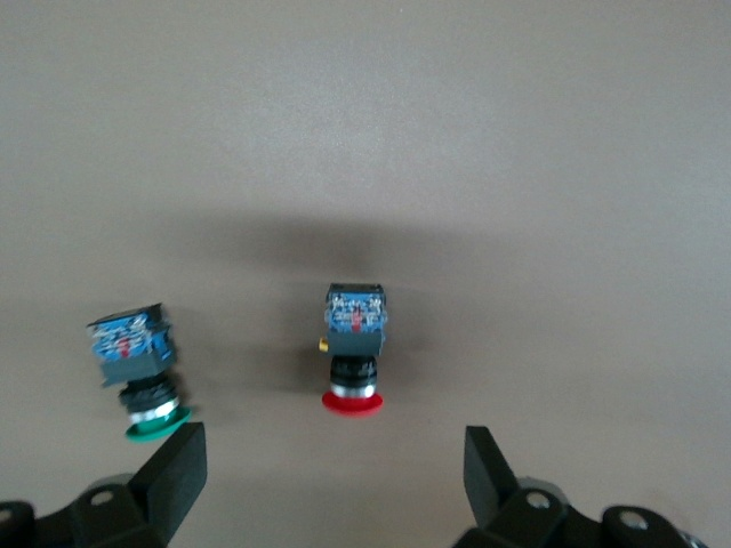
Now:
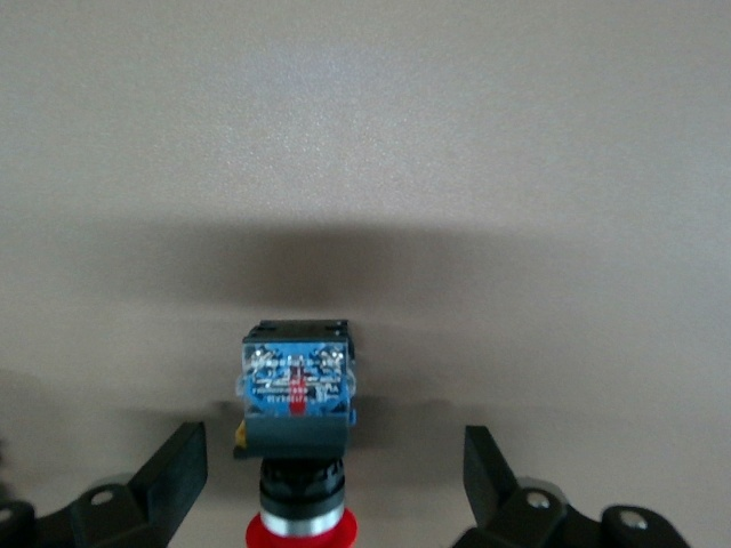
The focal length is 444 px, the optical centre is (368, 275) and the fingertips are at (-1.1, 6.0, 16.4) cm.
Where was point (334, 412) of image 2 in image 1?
[375, 331]
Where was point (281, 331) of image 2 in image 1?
[347, 287]
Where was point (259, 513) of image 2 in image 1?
[329, 387]
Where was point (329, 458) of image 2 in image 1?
[370, 356]
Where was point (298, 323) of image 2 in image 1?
[354, 284]
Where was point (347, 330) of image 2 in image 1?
[381, 289]
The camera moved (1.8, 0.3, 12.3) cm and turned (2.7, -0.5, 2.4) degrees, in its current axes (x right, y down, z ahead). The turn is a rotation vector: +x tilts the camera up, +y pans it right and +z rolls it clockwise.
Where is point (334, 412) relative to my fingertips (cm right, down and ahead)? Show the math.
Match in image 1: (375, 331)
Lens distortion: small
With the camera's turn undone = (375, 331) rotated by (-2.7, 0.5, -2.4) degrees = (382, 352)
Disparity in y = 352 - 412 = -60 px
Pixels from centre = 352 - 275 = 77 px
Depth = (focal length * move down - pixels from centre * move ahead) / disparity = (444 * 0.3 - 77 * 12.3) / (-60) = (133.2 - 947.1) / (-60) = -813.9 / (-60) = 13.6 cm
Right of the camera = (x - centre x) * depth / focal length = (334 - 368) * 13.6 / 444 = -1.0 cm
Down from the camera = (y - centre y) * depth / focal length = (412 - 275) * 13.6 / 444 = 4.2 cm
From the fingertips = (right, down, depth) - fingertips = (-1.0, 4.2, 13.6) - (-1.1, 6.0, 16.4) = (0.1, -1.8, -2.8) cm
Between the fingers? no
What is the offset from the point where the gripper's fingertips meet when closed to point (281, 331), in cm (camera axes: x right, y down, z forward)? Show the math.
Match in image 1: (347, 287)
Lens distortion: small
With the camera's turn undone = (347, 287) rotated by (-2.7, 0.5, -2.4) degrees = (352, 309)
Disparity in x = 352 - 281 = 71 px
Pixels from centre = 352 - 368 = -16 px
Depth = (focal length * move right - pixels from centre * move ahead) / disparity = (444 * 1.8 - (-16) * 12.3) / 71 = (799.2 - (-196.8)) / 71 = 996 / 71 = 14.0 cm
Right of the camera = (x - centre x) * depth / focal length = (281 - 368) * 14.0 / 444 = -2.7 cm
Down from the camera = (y - centre y) * depth / focal length = (331 - 275) * 14.0 / 444 = 1.8 cm
From the fingertips = (right, down, depth) - fingertips = (-2.7, 1.8, 14.0) - (-1.1, 6.0, 16.4) = (-1.6, -4.2, -2.4) cm
Between the fingers? no
